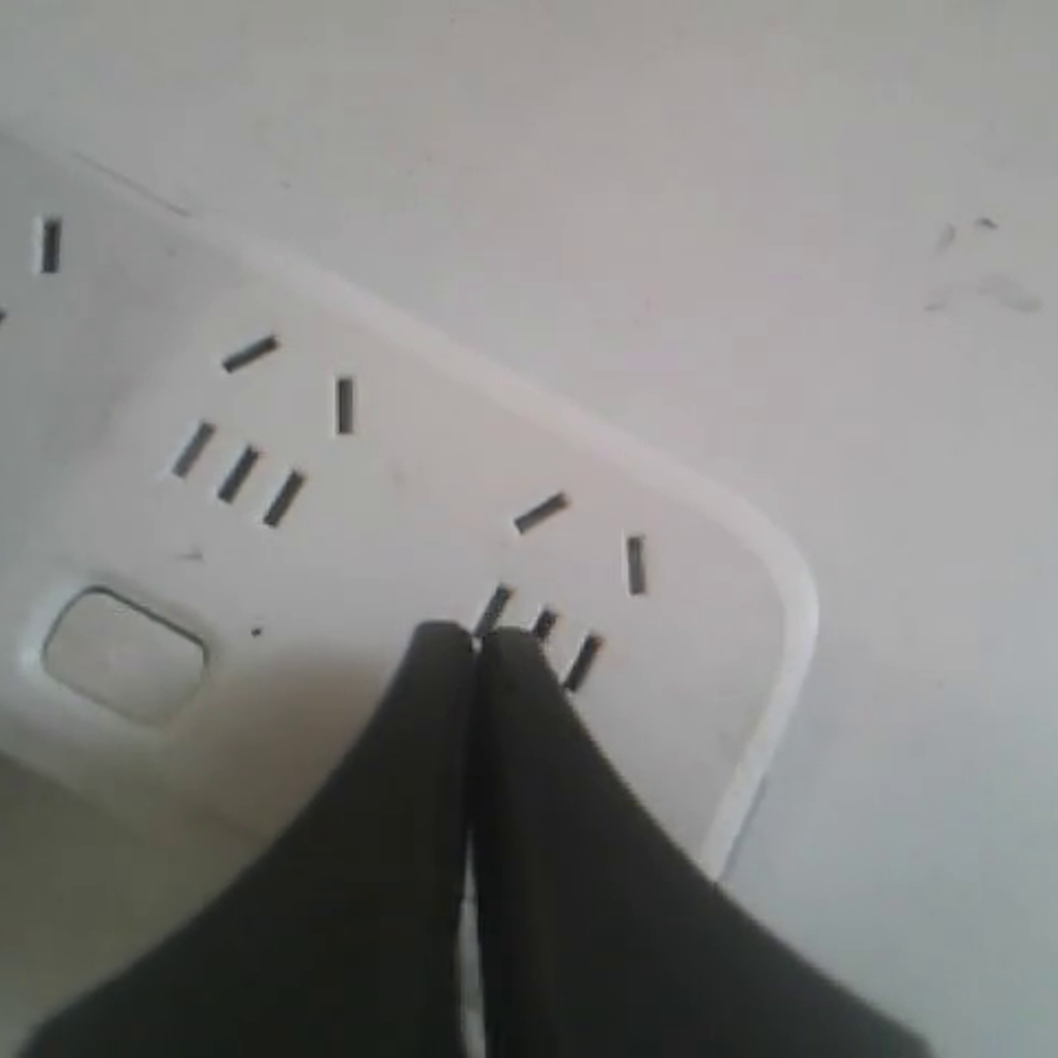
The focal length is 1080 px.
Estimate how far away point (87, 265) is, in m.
0.14
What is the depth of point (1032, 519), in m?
0.15
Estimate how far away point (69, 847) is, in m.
0.13
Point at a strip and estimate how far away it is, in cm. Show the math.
Location: (223, 422)
Opposite edges: (88, 795), (330, 278)
Size in pixels = sqrt((330 - 88)^2 + (795 - 278)^2) = 571 px
Real size: about 7.2 cm
Depth = focal length * real size / size in pixels = 1080 * 7.2 / 571 = 13.6 cm
